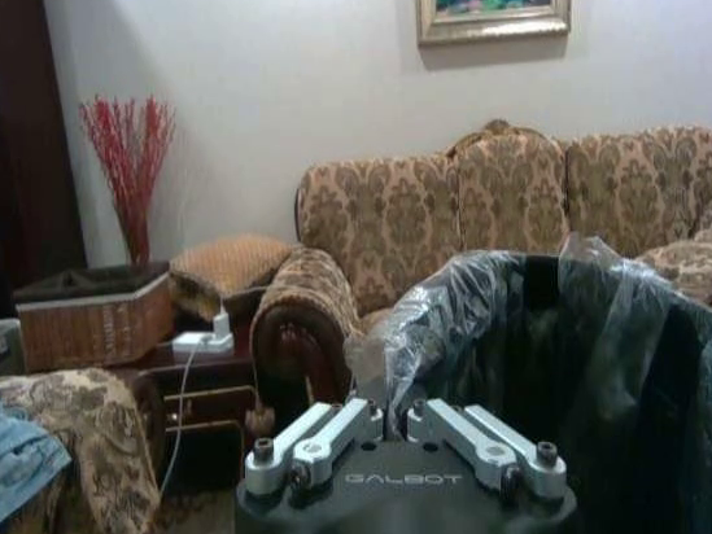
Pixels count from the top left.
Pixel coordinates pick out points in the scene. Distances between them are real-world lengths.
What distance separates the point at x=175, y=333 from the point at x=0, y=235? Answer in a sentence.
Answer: That's roughly 2.7 ft.
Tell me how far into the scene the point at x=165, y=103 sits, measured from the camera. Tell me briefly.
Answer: Somewhere near 6.7 ft.
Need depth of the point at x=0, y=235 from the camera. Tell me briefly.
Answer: Somewhere near 5.7 ft.
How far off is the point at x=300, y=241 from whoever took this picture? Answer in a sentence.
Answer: It's about 6.5 ft away.
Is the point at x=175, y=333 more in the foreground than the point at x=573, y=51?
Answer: yes
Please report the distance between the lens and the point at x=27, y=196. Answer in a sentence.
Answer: The point at x=27, y=196 sits about 5.9 ft away.
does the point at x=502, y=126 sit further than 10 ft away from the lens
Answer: no
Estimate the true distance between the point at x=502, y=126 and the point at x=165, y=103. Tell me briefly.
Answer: Best guess: 5.4 ft.
